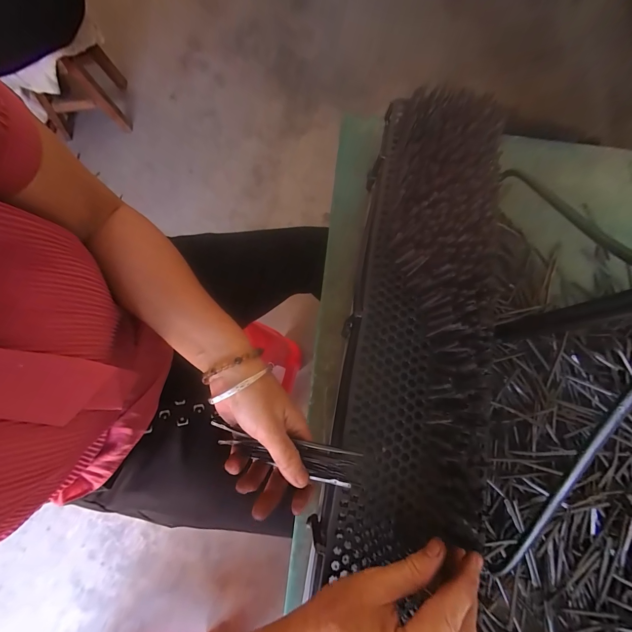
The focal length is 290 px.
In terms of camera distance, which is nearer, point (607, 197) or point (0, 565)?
point (607, 197)

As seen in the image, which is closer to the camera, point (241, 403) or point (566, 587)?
point (241, 403)

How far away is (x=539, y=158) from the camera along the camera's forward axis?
0.486 metres

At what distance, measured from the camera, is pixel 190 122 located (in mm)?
1139

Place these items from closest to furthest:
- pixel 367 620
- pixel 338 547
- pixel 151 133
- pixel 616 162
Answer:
pixel 367 620 < pixel 338 547 < pixel 616 162 < pixel 151 133

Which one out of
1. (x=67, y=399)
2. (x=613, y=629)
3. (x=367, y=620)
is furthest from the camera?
(x=613, y=629)

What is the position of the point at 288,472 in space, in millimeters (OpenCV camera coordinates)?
(-23, 130, 242)

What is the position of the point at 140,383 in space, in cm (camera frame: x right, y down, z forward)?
(-20.3, 7.8, 33.4)

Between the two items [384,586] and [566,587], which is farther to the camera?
[566,587]

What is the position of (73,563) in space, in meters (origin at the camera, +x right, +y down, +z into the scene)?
(-0.679, 0.693, 0.811)

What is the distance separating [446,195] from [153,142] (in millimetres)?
1365

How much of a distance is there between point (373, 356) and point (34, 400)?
271mm

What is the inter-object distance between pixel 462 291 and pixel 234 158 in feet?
3.703

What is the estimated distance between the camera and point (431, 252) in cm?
29.6

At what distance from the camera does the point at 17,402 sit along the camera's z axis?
186 millimetres

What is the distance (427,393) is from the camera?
0.292m

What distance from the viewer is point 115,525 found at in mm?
860

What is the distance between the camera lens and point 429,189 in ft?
1.042

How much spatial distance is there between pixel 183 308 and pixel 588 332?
51.7 centimetres

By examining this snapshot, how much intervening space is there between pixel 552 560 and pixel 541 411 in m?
0.159

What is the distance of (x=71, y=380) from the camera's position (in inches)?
8.39

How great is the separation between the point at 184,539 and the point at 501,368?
981mm

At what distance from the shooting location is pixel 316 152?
3.779 feet
